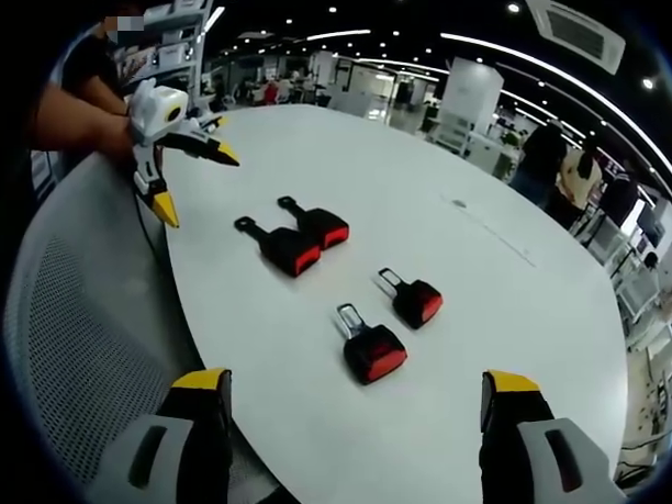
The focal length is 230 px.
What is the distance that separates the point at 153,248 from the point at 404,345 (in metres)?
0.42

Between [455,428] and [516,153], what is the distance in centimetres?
366.2

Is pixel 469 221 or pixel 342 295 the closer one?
pixel 342 295

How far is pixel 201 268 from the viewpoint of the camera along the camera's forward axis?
283 mm

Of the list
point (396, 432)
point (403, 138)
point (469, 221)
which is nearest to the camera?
point (396, 432)

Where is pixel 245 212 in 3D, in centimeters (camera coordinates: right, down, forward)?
(-16.2, -7.1, 39.0)

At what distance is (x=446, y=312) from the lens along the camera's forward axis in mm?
282

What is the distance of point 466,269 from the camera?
1.160 ft

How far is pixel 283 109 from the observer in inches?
54.93

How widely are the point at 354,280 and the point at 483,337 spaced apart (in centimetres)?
19.9

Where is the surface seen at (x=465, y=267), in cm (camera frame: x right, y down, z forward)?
(22.3, 2.5, 35.9)

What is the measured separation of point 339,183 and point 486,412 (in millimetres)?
507

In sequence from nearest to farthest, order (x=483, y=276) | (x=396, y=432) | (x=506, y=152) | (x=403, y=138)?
(x=396, y=432), (x=483, y=276), (x=403, y=138), (x=506, y=152)

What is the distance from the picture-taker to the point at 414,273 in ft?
1.08

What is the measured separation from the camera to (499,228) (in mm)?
496

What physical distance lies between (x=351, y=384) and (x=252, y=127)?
1.05 meters

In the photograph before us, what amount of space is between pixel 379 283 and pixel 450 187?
505 millimetres

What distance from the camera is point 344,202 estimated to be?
45.4cm

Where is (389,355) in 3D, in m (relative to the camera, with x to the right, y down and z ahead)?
(0.050, 0.098, 0.202)

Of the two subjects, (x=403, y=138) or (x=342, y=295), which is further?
(x=403, y=138)

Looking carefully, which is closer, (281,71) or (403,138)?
(403,138)

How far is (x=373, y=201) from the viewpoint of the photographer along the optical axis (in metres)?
0.48

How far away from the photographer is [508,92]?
359.2 centimetres
